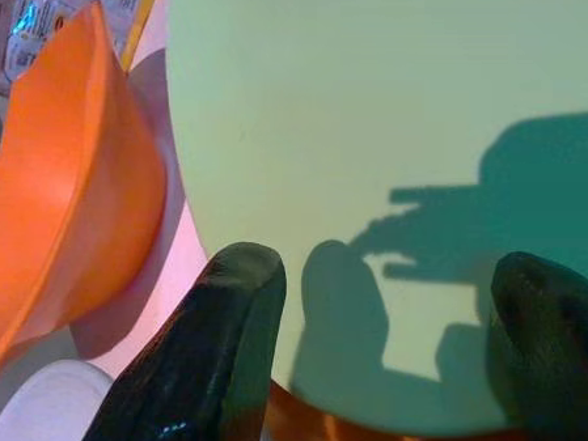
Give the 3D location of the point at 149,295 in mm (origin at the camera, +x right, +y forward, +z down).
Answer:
(-67, 258, 35)

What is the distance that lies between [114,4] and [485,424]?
1.177 ft

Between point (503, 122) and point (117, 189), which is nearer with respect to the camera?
point (503, 122)

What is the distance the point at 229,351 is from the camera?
6.9cm

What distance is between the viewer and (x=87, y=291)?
226 millimetres

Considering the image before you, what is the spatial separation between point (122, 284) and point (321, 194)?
0.154 meters

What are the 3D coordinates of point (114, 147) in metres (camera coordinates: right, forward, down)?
(-0.065, 0.202, -0.027)

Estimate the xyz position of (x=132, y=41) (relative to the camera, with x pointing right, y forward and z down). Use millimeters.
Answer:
(-109, 376, -122)

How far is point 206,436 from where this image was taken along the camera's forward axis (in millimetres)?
62

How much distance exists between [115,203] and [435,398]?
148 mm

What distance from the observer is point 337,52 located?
15.2 centimetres

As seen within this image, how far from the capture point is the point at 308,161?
5.71 inches

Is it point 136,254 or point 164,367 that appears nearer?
point 164,367

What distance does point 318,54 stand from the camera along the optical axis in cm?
16.0

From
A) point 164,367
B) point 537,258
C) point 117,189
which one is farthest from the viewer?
point 117,189

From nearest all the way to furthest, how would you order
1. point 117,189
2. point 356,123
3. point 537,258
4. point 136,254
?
point 537,258 < point 356,123 < point 117,189 < point 136,254

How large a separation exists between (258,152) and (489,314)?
88 millimetres

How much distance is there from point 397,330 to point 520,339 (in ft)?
0.105

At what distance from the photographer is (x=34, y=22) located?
1.135 ft

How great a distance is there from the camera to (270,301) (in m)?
0.089

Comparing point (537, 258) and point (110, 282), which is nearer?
point (537, 258)

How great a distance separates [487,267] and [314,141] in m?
0.060

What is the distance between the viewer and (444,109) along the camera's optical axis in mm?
119
